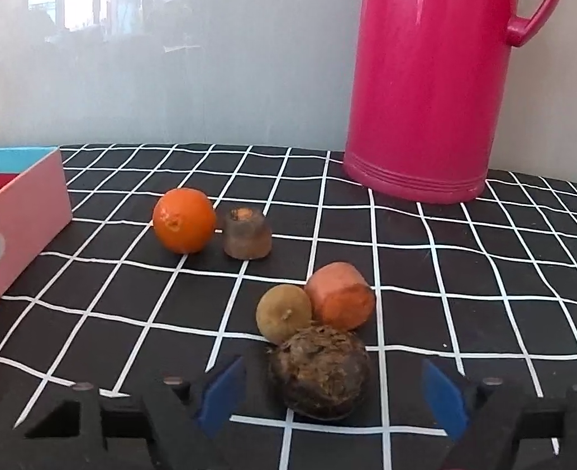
Prompt: distance camera the point at [60, 316]
(Unit: mm)
Response: 202 mm.

Prompt: distance camera the point at [82, 391]
(Unit: mm)
Response: 81 mm.

Prompt: distance camera the point at [137, 89]
(Unit: mm)
Response: 444 mm.

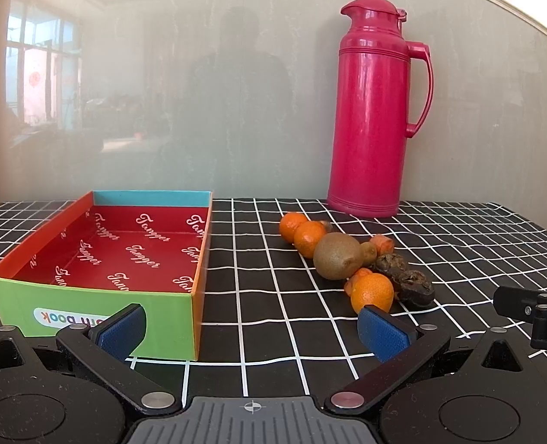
Prompt: distance camera the point at [517, 115]
(Unit: mm)
Response: 636 mm.

Prompt: distance camera the point at [27, 101]
(Unit: mm)
Response: 487 mm.

Prompt: distance camera the point at [219, 58]
(Unit: mm)
Response: 531 mm.

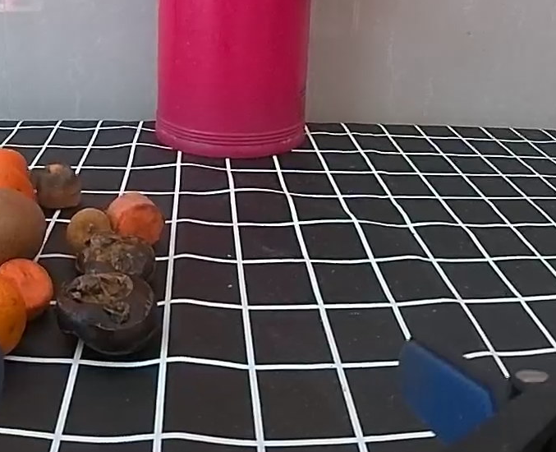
Prompt: distance camera the point at [431, 163]
(Unit: mm)
Response: 521 mm.

Prompt: distance camera the point at [338, 113]
(Unit: mm)
Response: 624 mm.

Prompt: distance camera the point at [160, 325]
(Unit: mm)
Response: 286 mm.

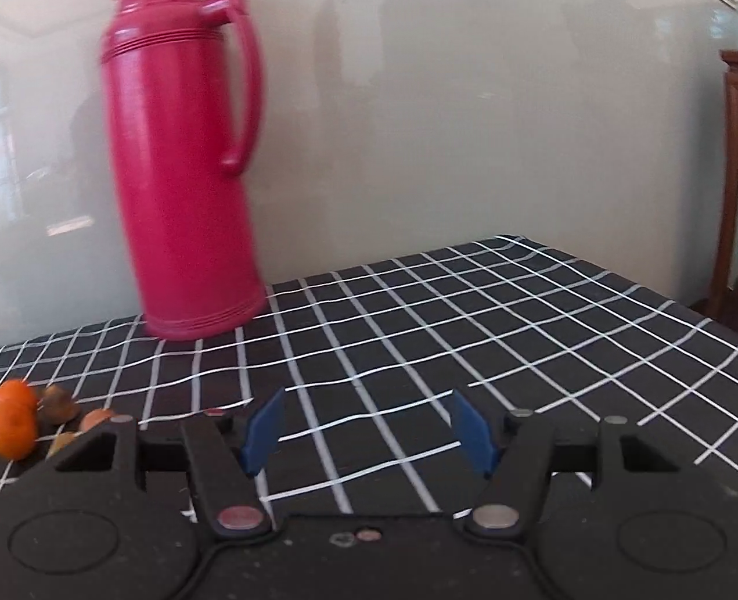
Prompt: distance camera the point at [36, 115]
(Unit: mm)
Response: 359 mm.

Prompt: distance camera the point at [479, 96]
(Unit: mm)
Response: 520 mm.

Prompt: distance camera the point at [575, 207]
(Unit: mm)
Response: 627 mm.

